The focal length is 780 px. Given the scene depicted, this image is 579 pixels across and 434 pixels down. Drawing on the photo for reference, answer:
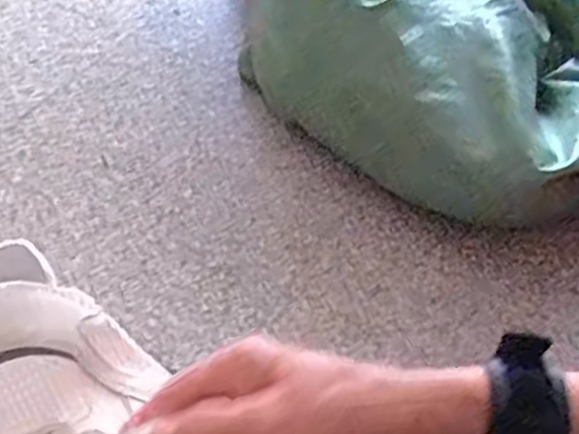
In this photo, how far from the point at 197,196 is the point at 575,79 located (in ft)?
2.03

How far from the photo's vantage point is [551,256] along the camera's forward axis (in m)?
1.10

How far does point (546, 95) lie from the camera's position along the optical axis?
47.21 inches

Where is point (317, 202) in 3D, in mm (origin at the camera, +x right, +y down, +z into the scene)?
(47, -23, 1243)

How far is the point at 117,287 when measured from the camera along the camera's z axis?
115.3 centimetres

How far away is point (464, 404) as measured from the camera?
0.32m

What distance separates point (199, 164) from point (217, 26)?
376 mm

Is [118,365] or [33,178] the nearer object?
[118,365]

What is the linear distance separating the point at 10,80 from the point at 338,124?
1.988 feet

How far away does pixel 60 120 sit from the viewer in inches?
54.27

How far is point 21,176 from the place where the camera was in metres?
1.30

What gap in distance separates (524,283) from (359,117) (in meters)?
0.36

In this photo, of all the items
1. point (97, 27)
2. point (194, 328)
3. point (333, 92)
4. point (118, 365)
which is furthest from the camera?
point (97, 27)

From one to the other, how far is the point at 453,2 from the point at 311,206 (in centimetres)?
37.6

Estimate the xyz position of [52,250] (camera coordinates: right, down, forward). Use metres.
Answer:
(-0.350, 0.052, 1.200)

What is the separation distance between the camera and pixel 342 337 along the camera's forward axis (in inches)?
42.54

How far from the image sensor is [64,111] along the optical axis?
1391 mm

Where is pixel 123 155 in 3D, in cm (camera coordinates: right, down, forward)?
(-27.0, -10.0, 132.6)

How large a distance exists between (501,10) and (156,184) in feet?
1.99

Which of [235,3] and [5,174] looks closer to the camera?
[5,174]

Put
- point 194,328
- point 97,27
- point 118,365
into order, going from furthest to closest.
1. point 97,27
2. point 194,328
3. point 118,365

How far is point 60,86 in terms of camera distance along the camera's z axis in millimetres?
1433

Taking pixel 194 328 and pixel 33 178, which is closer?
pixel 194 328
